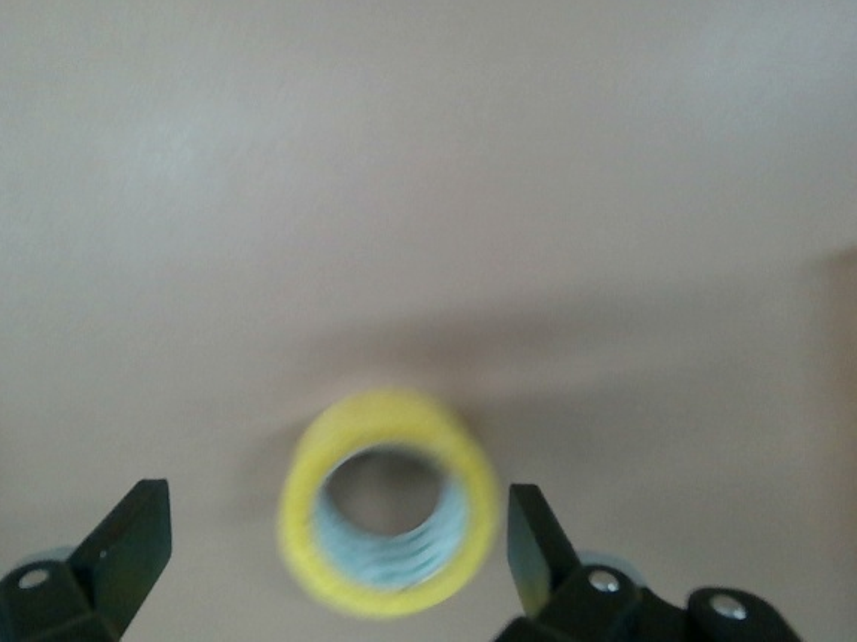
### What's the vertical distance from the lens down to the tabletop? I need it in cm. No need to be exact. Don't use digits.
Thirty-three centimetres

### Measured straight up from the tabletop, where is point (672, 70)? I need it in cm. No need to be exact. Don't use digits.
Zero centimetres

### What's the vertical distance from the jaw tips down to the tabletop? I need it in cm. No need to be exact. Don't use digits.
Seventeen centimetres

